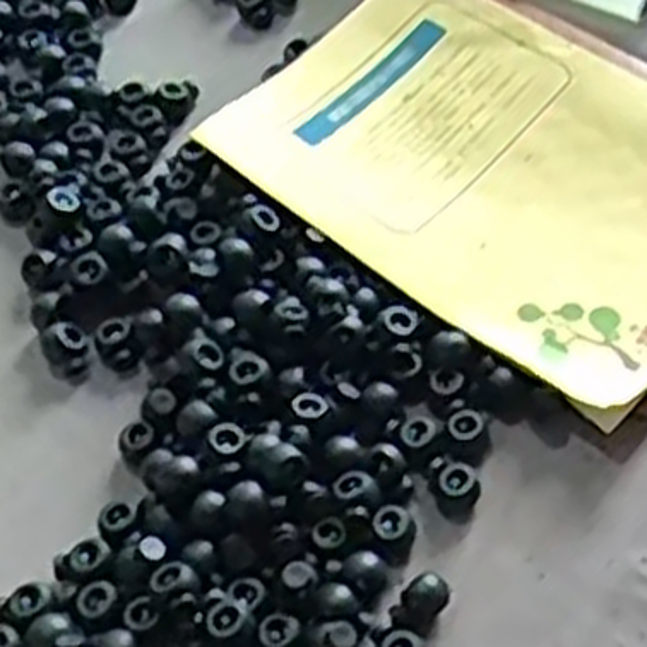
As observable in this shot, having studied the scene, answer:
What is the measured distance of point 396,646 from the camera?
38.6 centimetres

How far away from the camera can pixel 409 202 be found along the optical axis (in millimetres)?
483

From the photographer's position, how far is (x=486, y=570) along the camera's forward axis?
405 mm

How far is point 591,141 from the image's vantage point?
49.0 cm

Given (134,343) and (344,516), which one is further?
(134,343)

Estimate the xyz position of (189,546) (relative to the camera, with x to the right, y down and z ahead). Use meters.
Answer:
(-0.042, 0.071, 0.412)

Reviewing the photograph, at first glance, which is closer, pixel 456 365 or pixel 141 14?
pixel 456 365

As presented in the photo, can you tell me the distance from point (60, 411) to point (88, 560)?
0.07 metres

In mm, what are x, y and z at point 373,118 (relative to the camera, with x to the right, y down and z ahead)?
(21, -83, 513)

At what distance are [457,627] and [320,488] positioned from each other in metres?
0.06

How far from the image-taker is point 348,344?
0.45m

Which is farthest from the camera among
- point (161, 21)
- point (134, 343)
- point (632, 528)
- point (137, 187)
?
point (161, 21)

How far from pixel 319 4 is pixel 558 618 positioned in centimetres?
30.3

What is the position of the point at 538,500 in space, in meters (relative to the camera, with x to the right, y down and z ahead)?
(0.071, 0.059, 0.415)

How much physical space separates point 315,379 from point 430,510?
0.06 m

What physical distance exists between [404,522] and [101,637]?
100mm

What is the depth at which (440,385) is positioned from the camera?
0.44m

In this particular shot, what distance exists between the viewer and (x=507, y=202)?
480 mm

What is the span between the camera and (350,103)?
0.52m

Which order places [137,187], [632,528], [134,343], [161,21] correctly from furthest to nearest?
[161,21] > [137,187] > [134,343] > [632,528]

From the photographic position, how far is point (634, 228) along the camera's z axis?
18.27 inches

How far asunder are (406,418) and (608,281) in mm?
89
